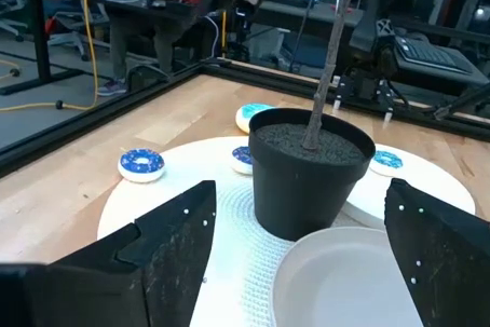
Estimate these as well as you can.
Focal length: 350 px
Give me the width of the blue-iced donut at [141, 163], please. Answer in millimeters. Roughly is fine. Tell me briefly. The blue-iced donut at [141, 163]: about 49 mm.
What's the distance to the matte black round pot at [302, 187] from the camera position (millimeters)? Roughly is fine. Tell me briefly. 301 mm from the camera.
